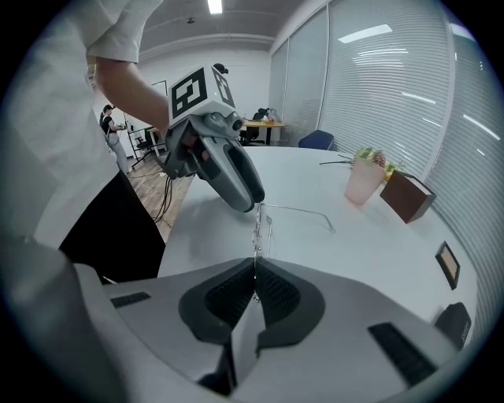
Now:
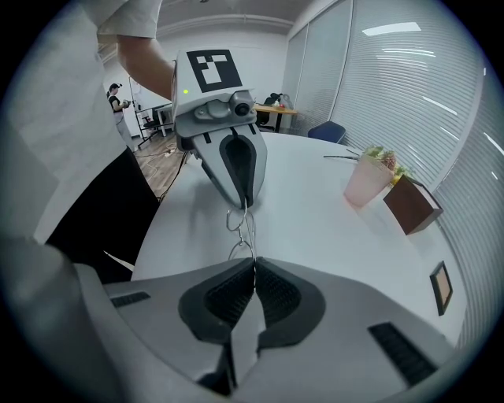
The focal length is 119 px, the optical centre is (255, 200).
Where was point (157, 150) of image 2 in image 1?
[152, 170]
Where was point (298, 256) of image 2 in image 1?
[316, 254]
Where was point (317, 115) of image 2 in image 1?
[305, 125]
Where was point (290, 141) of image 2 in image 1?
[284, 152]
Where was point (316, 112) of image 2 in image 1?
[303, 123]
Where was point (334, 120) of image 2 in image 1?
[321, 128]
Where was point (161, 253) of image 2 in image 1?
[183, 270]
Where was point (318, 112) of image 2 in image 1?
[305, 123]
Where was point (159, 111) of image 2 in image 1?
[151, 131]
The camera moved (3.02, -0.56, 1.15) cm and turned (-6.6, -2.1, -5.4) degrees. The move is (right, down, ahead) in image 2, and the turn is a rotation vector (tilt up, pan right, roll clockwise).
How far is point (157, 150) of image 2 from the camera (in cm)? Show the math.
Match in image 1: (152, 170)
Lens distortion: too large to triangulate
Depth ≈ 201.5 cm
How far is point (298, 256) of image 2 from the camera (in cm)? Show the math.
Match in image 1: (316, 254)
Lens distortion: too large to triangulate
Depth ≈ 14.5 cm
